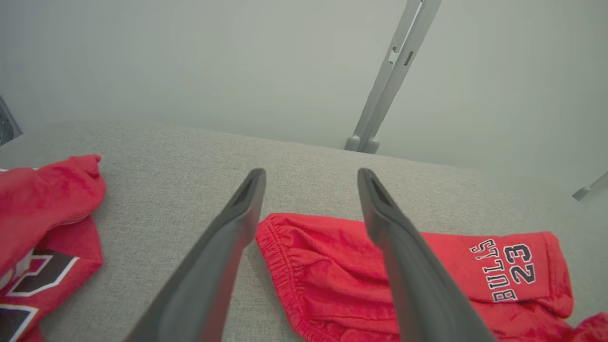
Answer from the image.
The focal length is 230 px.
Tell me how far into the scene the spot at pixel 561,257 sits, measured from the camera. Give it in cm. about 21.7 cm
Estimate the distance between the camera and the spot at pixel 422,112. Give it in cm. about 68.8 cm
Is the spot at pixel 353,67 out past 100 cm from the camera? no
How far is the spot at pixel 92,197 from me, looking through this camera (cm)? about 20.1 cm
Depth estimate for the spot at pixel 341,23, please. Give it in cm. about 52.5 cm
